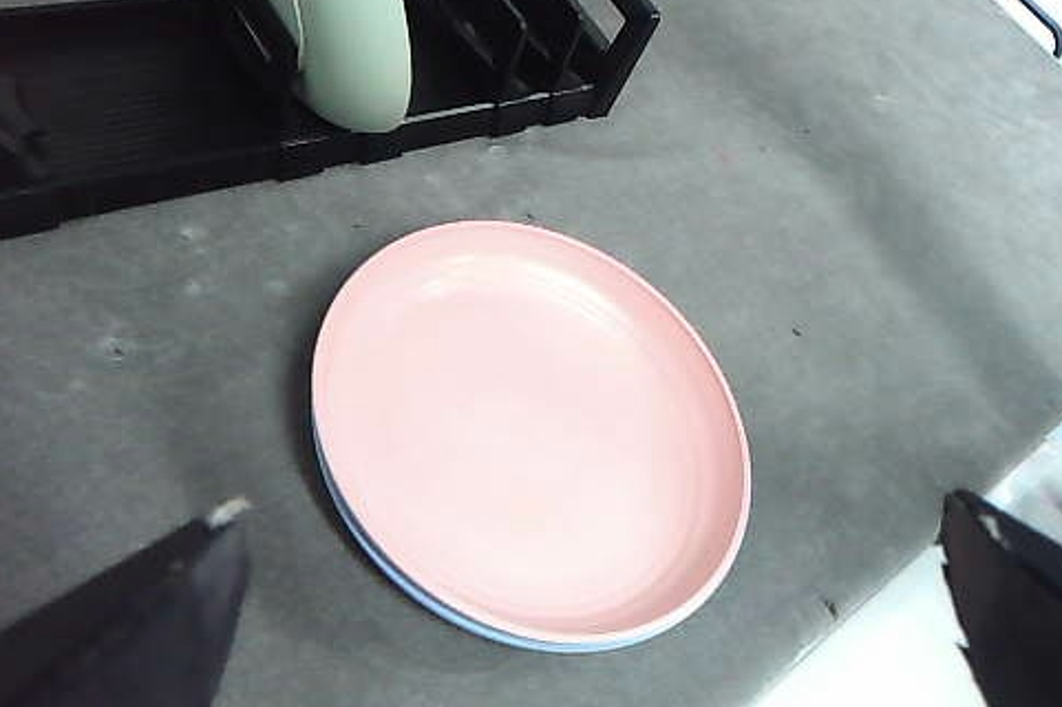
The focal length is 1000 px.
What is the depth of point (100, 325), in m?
0.409
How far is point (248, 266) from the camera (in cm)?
45.5
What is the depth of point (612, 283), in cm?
50.3
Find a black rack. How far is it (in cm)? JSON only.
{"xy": [23, 120], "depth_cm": 44.0}
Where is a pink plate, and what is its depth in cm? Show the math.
Position in the image: (528, 427)
Edge pixels: (333, 302), (730, 566)
Size in pixels = √((730 − 333)² + (566 − 302)²) = 477 px
Physical size ≈ 20.0 cm
Distance from the camera = focal length × physical size / size in pixels = 1000 × 20.0 / 477 = 41.9 cm
